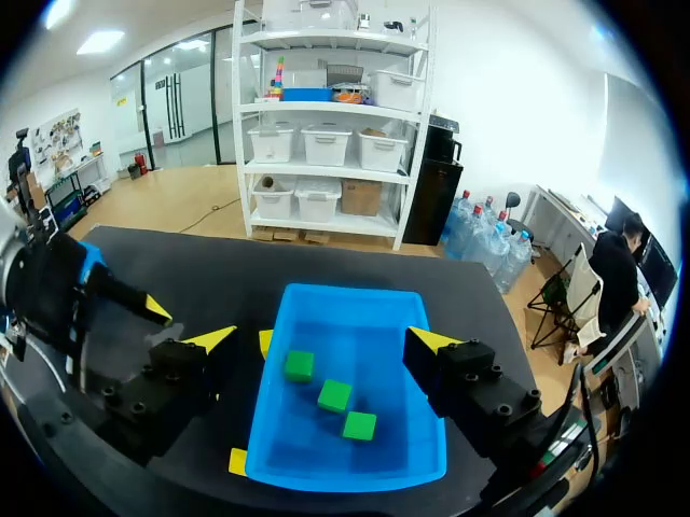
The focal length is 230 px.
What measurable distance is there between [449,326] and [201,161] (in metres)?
3.843

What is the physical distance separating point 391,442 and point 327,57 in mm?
1946

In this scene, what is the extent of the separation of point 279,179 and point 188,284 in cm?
136.3

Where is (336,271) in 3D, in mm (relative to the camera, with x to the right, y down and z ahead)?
(10, 37, 402)

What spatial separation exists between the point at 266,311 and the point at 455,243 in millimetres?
1578

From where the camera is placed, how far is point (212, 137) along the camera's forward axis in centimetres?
278.0

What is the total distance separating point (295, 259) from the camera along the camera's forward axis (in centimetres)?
42.0

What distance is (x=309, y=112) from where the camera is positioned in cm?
153.3

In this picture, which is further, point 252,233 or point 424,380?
point 252,233

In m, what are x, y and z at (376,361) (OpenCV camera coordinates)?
(0.059, 0.142, 0.266)

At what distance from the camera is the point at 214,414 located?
0.192m

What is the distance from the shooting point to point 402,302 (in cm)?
27.2

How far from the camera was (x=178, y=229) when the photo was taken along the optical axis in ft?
5.613

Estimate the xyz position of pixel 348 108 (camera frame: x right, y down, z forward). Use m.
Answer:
(0.098, -0.796, 1.086)

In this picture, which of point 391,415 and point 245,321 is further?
point 245,321

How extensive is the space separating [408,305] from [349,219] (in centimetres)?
141.6

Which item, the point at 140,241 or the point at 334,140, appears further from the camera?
the point at 334,140

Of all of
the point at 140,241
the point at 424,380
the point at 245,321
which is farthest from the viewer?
the point at 140,241

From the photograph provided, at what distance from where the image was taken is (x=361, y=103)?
1.192 meters

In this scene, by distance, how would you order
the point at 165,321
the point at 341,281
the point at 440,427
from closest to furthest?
the point at 440,427 < the point at 165,321 < the point at 341,281

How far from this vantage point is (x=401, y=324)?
0.298 metres

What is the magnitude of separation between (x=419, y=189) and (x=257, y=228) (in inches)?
49.10

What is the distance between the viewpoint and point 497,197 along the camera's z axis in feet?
5.350
